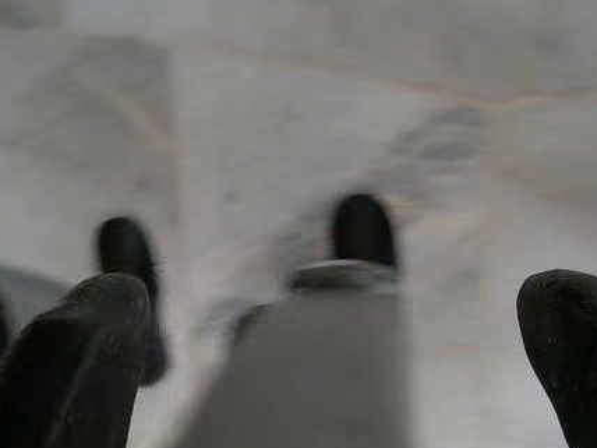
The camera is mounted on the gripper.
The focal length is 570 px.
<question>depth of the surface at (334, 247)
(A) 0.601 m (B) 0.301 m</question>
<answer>(A) 0.601 m</answer>
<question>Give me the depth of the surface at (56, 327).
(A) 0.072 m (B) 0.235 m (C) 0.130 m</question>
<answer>(A) 0.072 m</answer>
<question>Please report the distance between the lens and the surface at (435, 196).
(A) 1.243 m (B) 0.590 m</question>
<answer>(B) 0.590 m</answer>
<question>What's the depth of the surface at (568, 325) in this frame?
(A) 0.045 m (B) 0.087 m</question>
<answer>(B) 0.087 m</answer>
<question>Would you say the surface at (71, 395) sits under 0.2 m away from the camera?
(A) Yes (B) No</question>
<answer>(A) Yes</answer>
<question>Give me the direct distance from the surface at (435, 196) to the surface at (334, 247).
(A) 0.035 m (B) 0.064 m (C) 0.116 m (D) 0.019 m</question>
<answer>(C) 0.116 m</answer>
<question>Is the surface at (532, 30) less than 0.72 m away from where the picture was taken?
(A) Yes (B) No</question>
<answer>(A) Yes</answer>
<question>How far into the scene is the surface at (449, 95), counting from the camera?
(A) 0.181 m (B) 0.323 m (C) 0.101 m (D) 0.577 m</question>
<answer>(D) 0.577 m</answer>
